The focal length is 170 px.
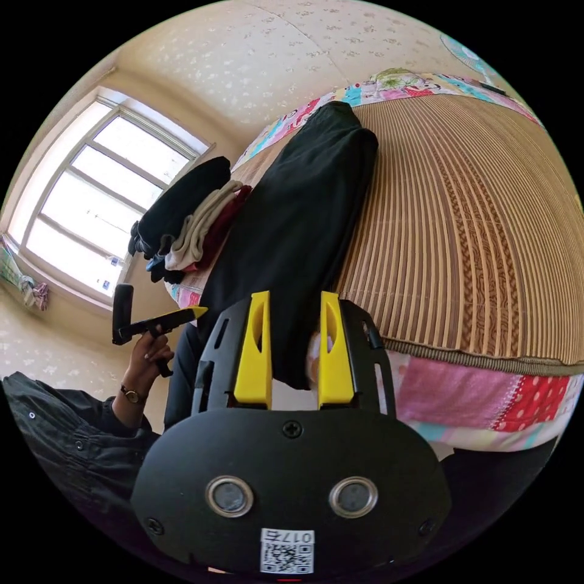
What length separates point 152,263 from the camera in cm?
52.7

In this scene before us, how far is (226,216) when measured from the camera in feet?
1.40

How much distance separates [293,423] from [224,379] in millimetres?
36

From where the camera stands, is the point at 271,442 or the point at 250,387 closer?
the point at 271,442

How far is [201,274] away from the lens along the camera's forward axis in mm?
456

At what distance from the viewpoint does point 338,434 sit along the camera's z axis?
4.3cm

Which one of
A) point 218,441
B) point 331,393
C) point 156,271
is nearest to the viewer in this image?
point 218,441

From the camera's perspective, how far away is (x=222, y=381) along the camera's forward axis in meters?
0.07

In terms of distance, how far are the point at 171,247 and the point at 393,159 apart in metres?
0.52

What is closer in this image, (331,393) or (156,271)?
(331,393)

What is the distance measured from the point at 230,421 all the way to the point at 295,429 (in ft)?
0.07

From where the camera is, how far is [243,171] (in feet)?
2.25

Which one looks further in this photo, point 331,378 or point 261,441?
point 331,378

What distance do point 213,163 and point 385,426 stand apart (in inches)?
23.39

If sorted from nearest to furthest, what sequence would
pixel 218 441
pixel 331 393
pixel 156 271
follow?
pixel 218 441
pixel 331 393
pixel 156 271

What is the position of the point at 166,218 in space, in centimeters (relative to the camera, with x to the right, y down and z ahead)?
(-32.3, -20.8, 34.1)

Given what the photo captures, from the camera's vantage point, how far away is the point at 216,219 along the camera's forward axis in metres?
0.42

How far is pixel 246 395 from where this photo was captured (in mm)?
61

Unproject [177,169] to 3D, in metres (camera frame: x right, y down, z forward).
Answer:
(-1.088, -1.226, 1.111)

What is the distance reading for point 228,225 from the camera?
44.0 cm

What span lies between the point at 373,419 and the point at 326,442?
0.02 meters

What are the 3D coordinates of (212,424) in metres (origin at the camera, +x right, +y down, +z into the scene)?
(-0.027, 0.042, 0.044)
